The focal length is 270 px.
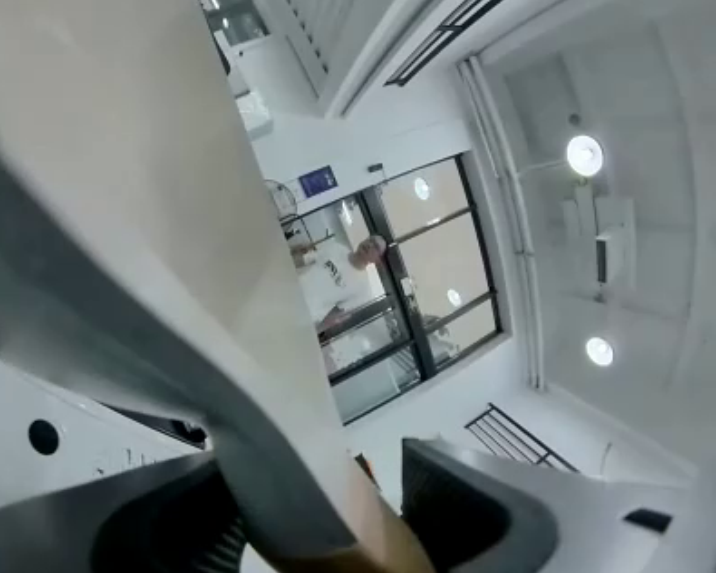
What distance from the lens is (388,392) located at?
15.621ft

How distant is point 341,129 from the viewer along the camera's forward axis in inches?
133.56

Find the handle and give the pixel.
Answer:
(352, 548)

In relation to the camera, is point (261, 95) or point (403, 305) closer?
point (261, 95)

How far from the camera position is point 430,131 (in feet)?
12.672

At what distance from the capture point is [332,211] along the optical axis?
3831mm

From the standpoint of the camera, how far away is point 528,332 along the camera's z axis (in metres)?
5.007

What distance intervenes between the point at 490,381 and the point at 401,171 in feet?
13.907

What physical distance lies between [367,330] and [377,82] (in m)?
3.379

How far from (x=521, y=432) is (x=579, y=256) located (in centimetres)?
328.0

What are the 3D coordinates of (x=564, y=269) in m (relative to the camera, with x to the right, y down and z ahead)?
(3.597, -0.360, 4.292)

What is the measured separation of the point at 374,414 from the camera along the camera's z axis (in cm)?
444.6

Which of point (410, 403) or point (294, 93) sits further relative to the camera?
point (410, 403)

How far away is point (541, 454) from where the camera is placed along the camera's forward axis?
386.8 cm

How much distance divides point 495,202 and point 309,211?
3.106m

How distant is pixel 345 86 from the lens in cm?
256.1

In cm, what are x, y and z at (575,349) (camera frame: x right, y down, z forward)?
(425.8, 111.1, 460.2)

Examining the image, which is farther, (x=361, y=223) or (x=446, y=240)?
(x=446, y=240)
